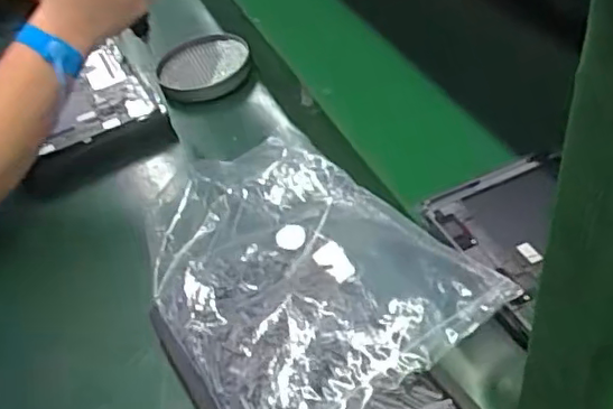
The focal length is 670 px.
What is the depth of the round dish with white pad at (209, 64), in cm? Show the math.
Opposite edges: (156, 68), (250, 68)
Physical span ~ 11.3 cm
Apparent span = 250 - 156 = 94 px
Depth = focal length * physical span / apparent span = 670 * 11.3 / 94 = 80.5 cm
